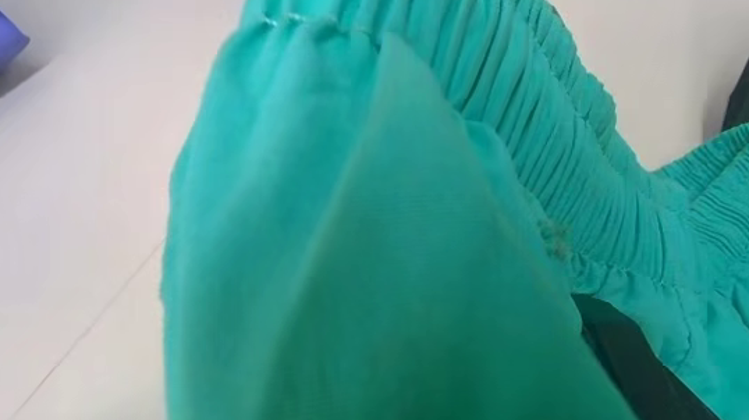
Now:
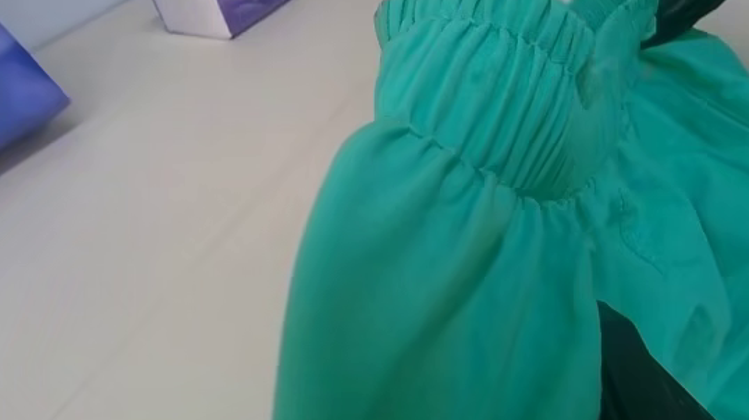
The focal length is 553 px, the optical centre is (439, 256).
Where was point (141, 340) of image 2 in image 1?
[122, 305]
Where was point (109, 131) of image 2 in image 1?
[76, 74]
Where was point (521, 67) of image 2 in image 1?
moved
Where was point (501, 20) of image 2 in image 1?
moved
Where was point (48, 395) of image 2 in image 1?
[22, 370]
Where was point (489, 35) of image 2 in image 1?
moved
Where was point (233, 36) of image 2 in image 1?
out of view
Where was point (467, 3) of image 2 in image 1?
moved
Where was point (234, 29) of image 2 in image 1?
out of view
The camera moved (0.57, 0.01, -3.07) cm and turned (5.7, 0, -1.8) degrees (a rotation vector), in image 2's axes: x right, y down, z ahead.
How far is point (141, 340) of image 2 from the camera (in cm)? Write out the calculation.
Match in image 1: (122, 305)
Lens distortion: small
Corrected for the turn = (122, 305) rotated by (-5.7, 0, 1.8) degrees = (116, 351)
Parallax in x = 116 - 141 = -25 px
Pixels from centre = 116 - 439 = -323 px
Depth = (focal length * move right - pixels from centre * move ahead) / parallax = (553 * 0.57 - (-323) * (-3.07)) / (-25) = (315.21 - 991.61) / (-25) = -676.4 / (-25) = 27.1 cm
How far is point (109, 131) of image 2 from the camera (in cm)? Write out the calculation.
Match in image 1: (76, 74)
Lens distortion: small
Corrected for the turn = (76, 74) rotated by (-5.7, 0, 1.8) degrees = (91, 122)
Parallax in x = 91 - 109 = -18 px
Pixels from centre = 91 - 439 = -348 px
Depth = (focal length * move right - pixels from centre * move ahead) / parallax = (553 * 0.57 - (-348) * (-3.07)) / (-18) = (315.21 - 1068.36) / (-18) = -753.15 / (-18) = 41.8 cm
